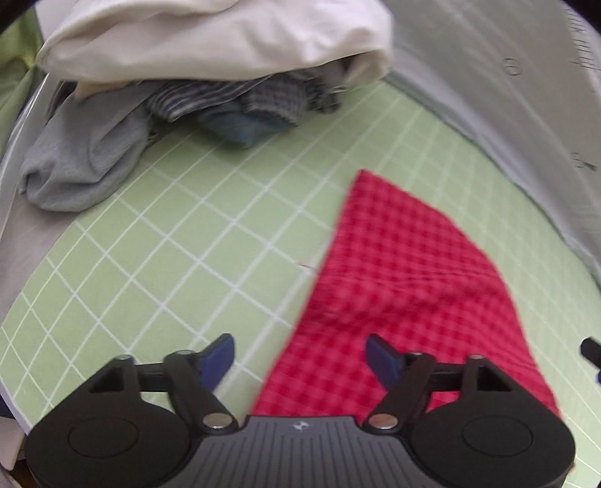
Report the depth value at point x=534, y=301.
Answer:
28.3 cm.
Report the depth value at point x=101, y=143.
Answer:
19.1 cm.
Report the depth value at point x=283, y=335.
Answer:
21.3 cm.
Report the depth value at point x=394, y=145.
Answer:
32.1 cm.
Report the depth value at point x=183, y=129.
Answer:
26.9 cm.
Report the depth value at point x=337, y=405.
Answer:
19.2 cm.
